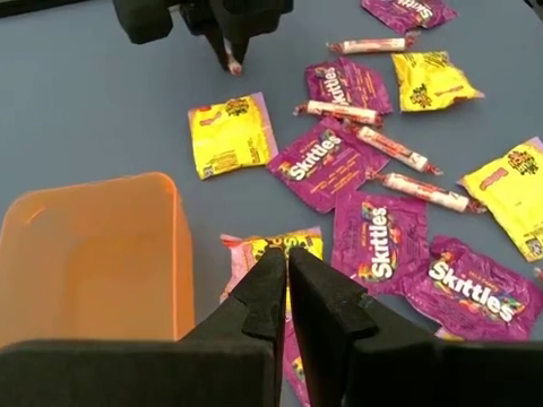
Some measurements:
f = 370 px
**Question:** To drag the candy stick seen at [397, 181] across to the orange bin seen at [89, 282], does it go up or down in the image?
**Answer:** Down.

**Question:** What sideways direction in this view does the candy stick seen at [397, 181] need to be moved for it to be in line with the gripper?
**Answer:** Left.

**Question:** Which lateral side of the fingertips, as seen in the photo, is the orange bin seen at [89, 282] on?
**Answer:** Left.

